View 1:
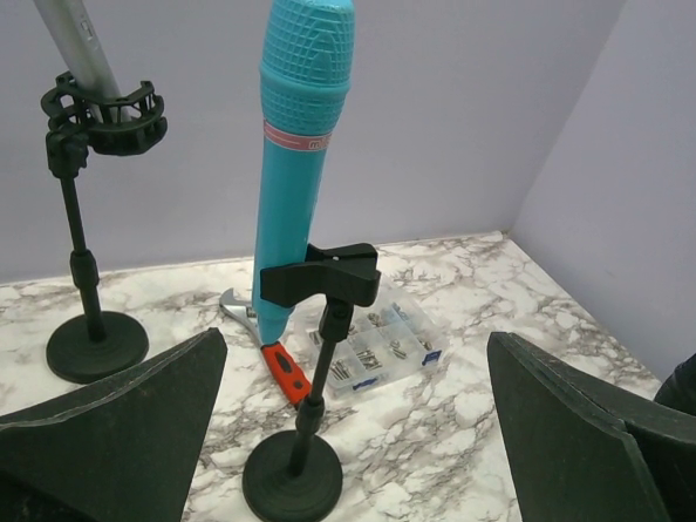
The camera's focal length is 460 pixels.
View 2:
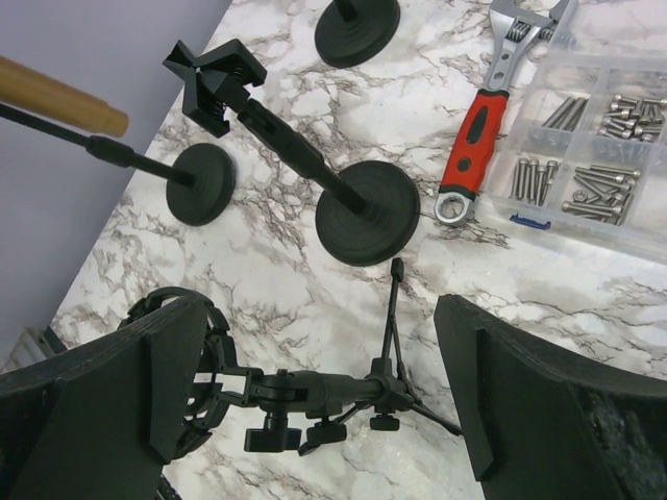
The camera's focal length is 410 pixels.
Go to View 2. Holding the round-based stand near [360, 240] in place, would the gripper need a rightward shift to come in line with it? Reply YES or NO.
YES
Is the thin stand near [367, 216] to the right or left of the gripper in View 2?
right
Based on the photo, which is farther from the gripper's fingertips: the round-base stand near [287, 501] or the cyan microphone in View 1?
round-base stand
